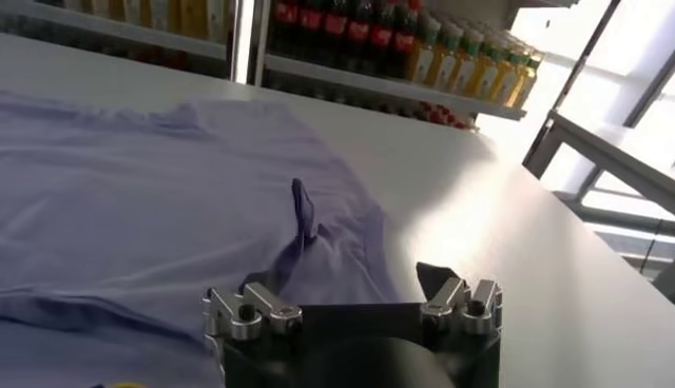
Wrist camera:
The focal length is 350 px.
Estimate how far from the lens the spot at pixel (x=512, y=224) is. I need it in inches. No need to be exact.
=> 15 inches.
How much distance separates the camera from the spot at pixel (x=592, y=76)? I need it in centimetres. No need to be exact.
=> 182 centimetres.
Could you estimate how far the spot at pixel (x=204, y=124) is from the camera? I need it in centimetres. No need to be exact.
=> 38 centimetres.
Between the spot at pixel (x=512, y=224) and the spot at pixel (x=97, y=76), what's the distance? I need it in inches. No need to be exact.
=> 21 inches.
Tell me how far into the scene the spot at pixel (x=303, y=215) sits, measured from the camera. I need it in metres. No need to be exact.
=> 0.28 metres.
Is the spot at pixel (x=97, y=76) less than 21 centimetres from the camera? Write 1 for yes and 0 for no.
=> 0
